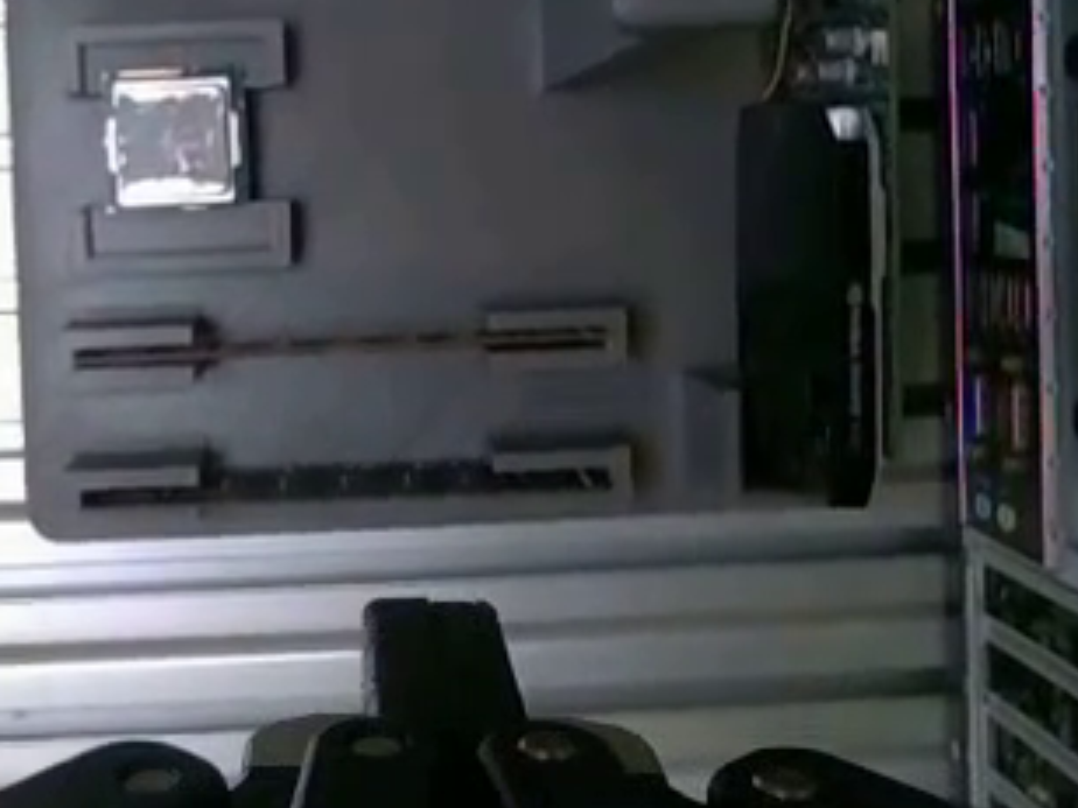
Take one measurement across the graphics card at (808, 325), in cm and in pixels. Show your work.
Real size: about 9.1 cm
Opposite edges: (808, 99), (808, 498)
Apparent size = 498 - 99 = 399 px
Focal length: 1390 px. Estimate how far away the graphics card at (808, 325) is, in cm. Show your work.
Depth = focal length * real size / apparent size = 1390 * 9.1 / 399 = 31.7 cm
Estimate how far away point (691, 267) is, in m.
0.371
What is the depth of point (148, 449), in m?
0.372
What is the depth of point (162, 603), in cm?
38.0
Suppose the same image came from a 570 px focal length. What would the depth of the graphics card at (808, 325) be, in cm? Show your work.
Depth = focal length * real size / apparent size = 570 * 9.1 / 399 = 13.0 cm
